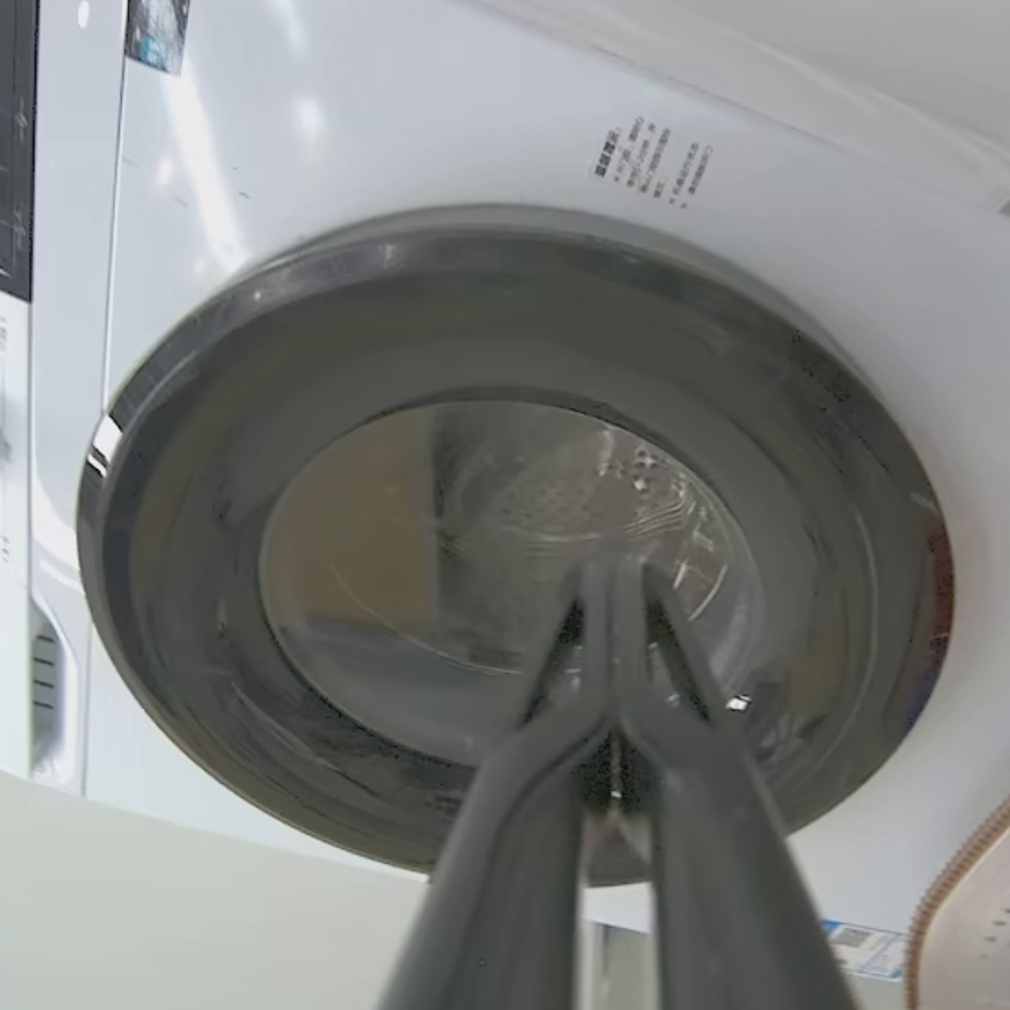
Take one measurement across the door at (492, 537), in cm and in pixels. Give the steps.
Real span ≈ 44.6 cm
Opposite edges: (89, 585), (929, 487)
Apparent span = √((929 − 89)² + (585 − 487)²) = 846 px
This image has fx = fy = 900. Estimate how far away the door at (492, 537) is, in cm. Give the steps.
Depth = focal length × real span ÷ apparent span = 900 × 44.6 ÷ 846 = 47.4 cm
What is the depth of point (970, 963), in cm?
61.0
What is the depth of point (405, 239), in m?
0.371
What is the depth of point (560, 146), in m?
0.392
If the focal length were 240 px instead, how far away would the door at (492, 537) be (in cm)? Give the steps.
Depth = focal length × real span ÷ apparent span = 240 × 44.6 ÷ 846 = 12.7 cm
